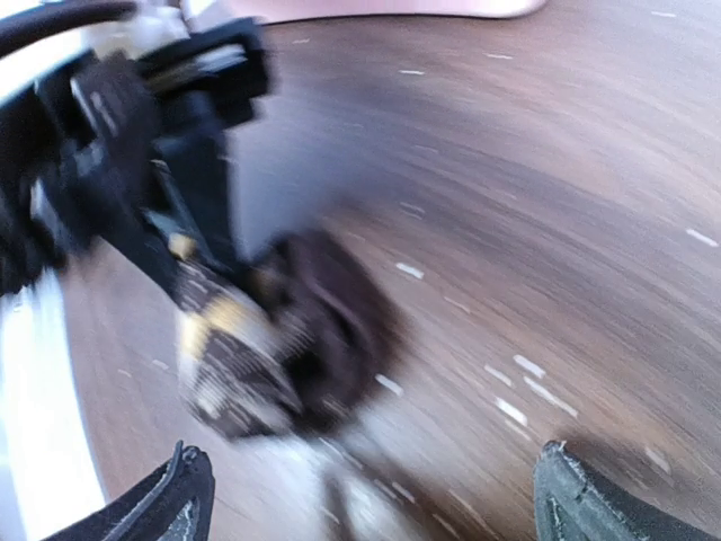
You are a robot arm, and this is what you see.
Q1. Less than 10 cm from the camera: is that where pixel (486,27) is?
A1. No.

Q2. Say which is nearer to the lens: the sock at (282,339) or pixel (611,16).
A2. The sock at (282,339).

Q3. Say the depth of pixel (230,238).
A3. 12.6 cm.

